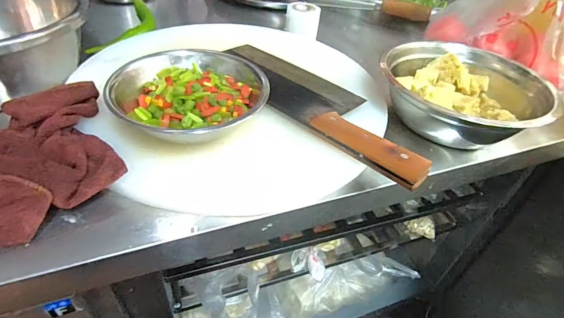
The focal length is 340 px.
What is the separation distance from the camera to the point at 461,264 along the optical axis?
80.1cm

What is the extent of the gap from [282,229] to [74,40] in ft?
1.061

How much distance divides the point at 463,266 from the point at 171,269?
655 millimetres

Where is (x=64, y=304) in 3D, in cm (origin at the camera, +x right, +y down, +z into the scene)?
(-18.9, 12.6, 29.9)

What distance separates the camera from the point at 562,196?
71.5cm

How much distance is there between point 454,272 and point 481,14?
59.8 cm

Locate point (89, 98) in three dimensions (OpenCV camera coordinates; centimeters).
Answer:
(-18.9, -5.9, 33.7)

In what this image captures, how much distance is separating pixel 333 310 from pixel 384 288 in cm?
15.4

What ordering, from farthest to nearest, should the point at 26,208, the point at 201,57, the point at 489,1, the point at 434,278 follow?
the point at 434,278 > the point at 489,1 > the point at 201,57 > the point at 26,208

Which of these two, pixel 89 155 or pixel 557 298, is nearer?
pixel 89 155

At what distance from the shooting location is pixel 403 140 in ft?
1.452

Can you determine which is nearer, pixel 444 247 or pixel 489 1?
pixel 489 1

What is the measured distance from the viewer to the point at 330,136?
0.336 metres

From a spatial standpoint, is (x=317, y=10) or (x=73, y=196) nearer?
(x=73, y=196)

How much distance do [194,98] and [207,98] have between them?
13 millimetres

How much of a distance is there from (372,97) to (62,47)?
36.0 centimetres

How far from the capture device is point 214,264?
55.0 centimetres

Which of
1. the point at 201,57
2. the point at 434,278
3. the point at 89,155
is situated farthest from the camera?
the point at 434,278

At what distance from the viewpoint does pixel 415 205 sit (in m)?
0.653

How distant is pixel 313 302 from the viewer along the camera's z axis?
77.7 cm

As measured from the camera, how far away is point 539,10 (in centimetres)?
41.7

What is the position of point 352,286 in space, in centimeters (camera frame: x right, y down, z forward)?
(16.2, 29.4, 79.2)

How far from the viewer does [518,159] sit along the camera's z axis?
0.412 m
